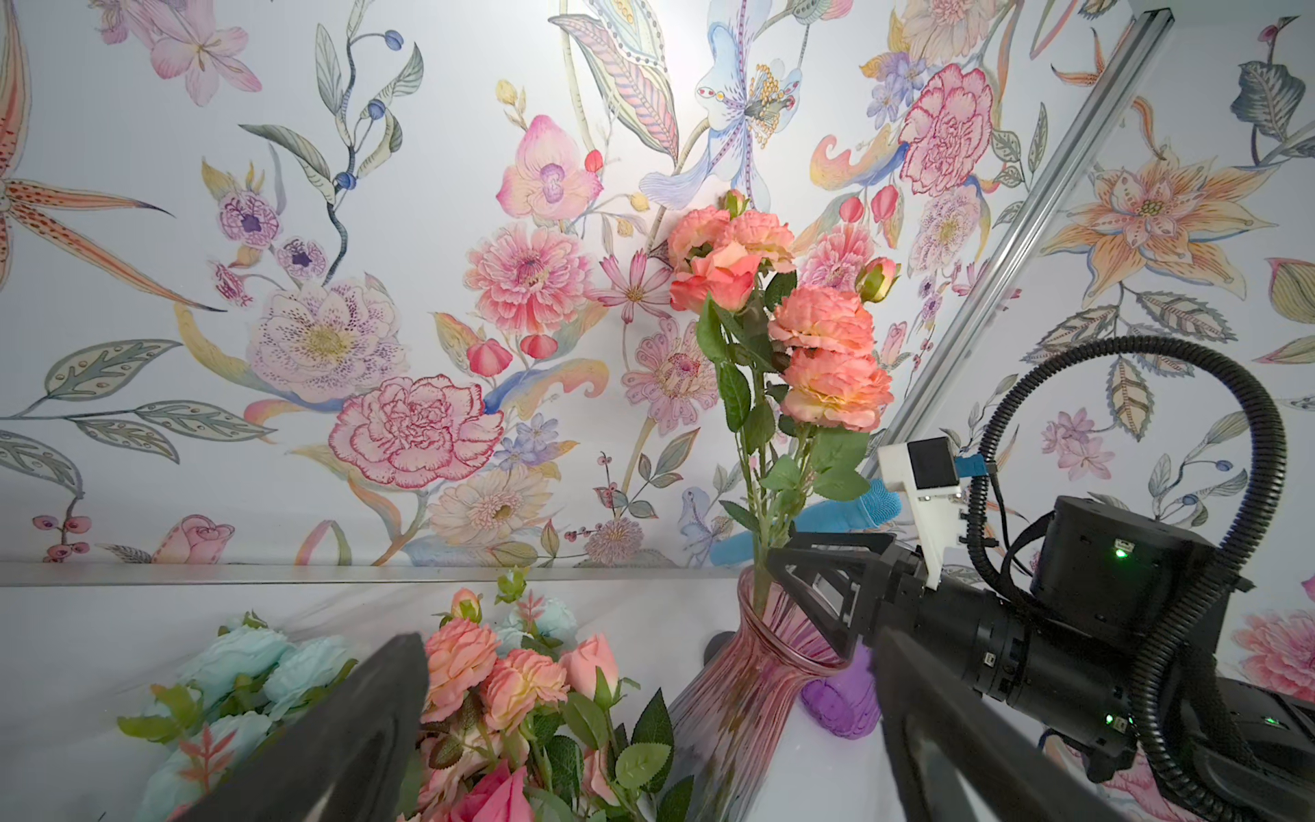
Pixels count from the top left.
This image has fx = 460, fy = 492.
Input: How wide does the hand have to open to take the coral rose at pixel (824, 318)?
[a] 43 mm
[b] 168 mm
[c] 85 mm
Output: a
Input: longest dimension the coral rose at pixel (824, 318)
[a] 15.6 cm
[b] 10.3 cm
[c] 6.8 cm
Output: c
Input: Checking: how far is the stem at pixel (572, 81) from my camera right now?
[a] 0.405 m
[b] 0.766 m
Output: a
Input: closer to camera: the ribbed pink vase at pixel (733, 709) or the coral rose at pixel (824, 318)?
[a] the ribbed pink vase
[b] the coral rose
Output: b
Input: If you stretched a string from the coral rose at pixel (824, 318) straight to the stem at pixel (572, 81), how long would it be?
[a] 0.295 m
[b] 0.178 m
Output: a
